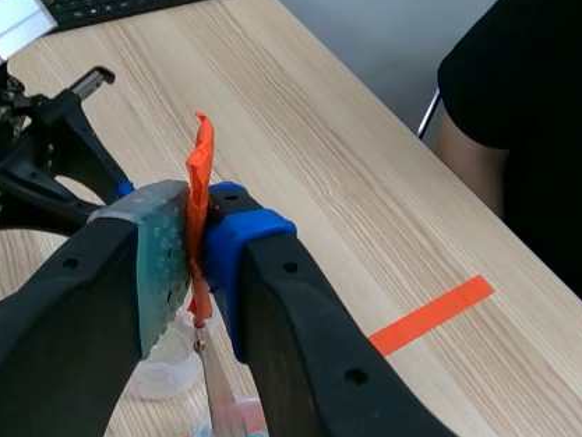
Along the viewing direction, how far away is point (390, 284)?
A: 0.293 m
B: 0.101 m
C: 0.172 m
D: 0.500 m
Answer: D: 0.500 m
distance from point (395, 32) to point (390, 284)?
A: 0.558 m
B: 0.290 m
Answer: A: 0.558 m
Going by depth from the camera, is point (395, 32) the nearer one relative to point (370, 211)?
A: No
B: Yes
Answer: A: No
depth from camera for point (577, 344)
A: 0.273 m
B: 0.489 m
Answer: B: 0.489 m
